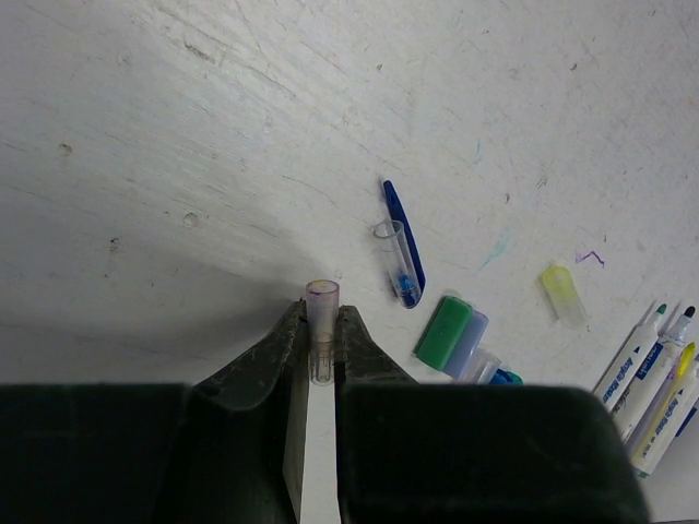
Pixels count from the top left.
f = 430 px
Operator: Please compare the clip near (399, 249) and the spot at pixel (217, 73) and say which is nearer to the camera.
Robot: the spot at pixel (217, 73)
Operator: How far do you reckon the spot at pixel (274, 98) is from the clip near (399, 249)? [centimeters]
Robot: 6.7cm
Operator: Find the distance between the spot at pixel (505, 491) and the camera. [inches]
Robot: 1.1in
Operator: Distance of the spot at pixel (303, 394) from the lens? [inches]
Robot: 4.8in
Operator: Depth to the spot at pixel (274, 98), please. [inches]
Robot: 4.8in
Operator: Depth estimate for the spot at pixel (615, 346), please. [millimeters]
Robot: 270mm
